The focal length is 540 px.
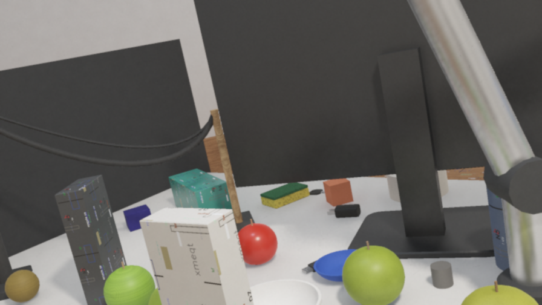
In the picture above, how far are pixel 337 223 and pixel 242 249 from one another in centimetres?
20.4

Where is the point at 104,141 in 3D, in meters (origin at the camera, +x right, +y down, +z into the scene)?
(-0.402, -0.027, 1.292)

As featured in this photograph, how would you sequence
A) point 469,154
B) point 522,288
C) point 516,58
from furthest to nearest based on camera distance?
point 469,154 > point 516,58 > point 522,288

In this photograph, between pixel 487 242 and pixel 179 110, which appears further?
pixel 179 110

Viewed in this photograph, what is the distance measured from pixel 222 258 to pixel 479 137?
277 millimetres

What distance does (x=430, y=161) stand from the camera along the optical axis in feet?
2.460

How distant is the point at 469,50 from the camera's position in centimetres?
49.6

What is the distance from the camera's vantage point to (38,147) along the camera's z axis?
91.4 centimetres

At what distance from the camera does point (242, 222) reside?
99.4 cm

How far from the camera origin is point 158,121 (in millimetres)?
1407

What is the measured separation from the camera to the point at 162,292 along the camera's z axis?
0.553m

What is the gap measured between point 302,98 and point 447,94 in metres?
0.214

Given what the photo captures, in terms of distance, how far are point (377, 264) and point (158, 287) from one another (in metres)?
0.246

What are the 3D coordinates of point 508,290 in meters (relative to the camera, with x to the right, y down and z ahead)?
(0.215, 0.125, 0.485)

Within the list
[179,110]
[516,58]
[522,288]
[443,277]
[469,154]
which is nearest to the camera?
[522,288]

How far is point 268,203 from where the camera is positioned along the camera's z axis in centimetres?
109.7

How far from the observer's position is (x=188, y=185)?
1.109m

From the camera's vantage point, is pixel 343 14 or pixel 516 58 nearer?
pixel 516 58

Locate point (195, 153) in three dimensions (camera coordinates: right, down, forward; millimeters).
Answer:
(-212, 3, 1496)

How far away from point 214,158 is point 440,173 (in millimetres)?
1307

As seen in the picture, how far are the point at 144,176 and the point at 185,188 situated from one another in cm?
30.4

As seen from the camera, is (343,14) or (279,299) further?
(343,14)

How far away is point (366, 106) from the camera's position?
0.790 m
